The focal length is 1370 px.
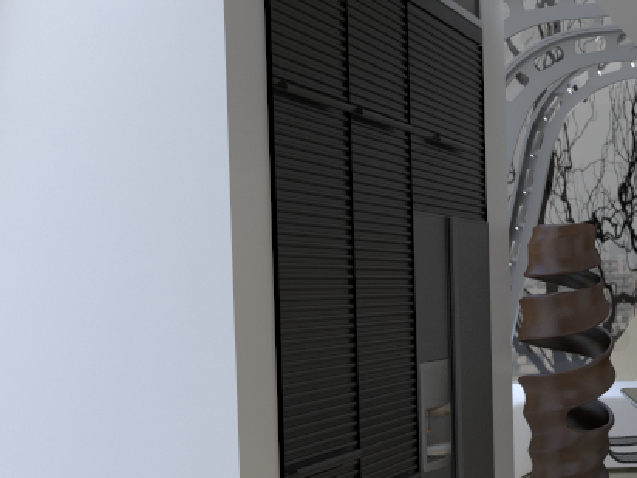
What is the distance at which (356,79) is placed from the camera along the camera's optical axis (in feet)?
14.7

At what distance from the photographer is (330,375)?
4155mm

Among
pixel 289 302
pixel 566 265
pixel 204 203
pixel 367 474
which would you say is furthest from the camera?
pixel 566 265

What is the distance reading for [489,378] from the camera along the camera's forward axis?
5.80 meters

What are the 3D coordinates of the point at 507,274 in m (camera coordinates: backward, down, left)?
(-6.24, 0.16, -0.87)

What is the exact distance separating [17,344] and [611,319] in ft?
26.8

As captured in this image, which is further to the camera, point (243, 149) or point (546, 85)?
point (546, 85)

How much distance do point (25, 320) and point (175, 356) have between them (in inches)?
17.9

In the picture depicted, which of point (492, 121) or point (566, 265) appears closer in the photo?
point (492, 121)

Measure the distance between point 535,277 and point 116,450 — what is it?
12.0ft

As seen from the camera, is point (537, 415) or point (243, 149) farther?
point (537, 415)

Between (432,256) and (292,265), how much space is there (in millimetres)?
1317

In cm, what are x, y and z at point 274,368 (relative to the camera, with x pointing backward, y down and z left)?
(-378, 36, 12)

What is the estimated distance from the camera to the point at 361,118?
4.50 m

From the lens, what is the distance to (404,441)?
478cm

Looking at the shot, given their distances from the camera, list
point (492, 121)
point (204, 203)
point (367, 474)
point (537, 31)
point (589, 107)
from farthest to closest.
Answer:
point (589, 107)
point (537, 31)
point (492, 121)
point (367, 474)
point (204, 203)

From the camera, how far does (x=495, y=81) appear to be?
614cm

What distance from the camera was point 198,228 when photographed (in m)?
3.60

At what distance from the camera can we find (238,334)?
358cm

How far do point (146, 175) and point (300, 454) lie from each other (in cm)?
91

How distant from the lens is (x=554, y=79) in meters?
9.39

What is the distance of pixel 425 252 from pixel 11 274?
1.75m

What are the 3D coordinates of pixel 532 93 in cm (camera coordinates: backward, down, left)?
(-944, -100, -147)
